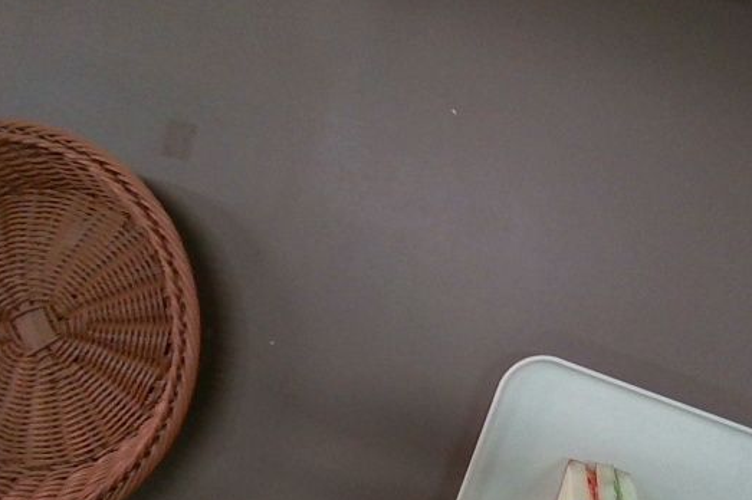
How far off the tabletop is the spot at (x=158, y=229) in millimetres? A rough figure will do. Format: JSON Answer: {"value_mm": 56}
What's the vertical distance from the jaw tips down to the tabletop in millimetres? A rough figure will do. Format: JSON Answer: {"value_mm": 254}
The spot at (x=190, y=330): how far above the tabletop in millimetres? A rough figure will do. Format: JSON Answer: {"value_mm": 57}
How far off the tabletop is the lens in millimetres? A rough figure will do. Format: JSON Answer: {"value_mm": 416}
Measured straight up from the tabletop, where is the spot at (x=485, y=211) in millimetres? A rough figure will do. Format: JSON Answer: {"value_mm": 0}
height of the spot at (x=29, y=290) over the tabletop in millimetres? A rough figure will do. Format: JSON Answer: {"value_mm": 16}
